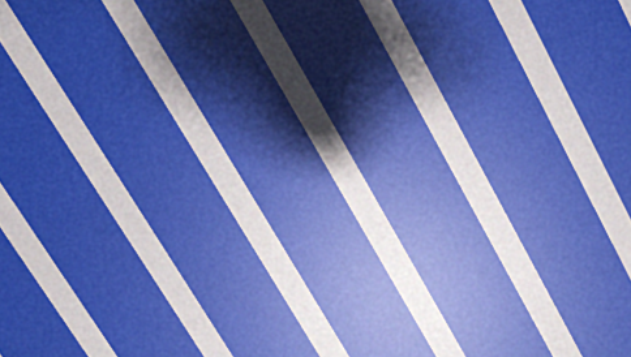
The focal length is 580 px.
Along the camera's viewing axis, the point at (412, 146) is 23.8 centimeters out.
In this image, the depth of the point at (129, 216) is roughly 25.1 centimeters.
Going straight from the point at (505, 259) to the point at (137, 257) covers 15.6 centimeters.
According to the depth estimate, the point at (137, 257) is 25.4 centimeters from the camera.
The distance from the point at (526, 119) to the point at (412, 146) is 4.7 centimeters.
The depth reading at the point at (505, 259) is 24.2 centimeters.
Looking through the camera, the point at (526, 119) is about 23.3 centimeters away.
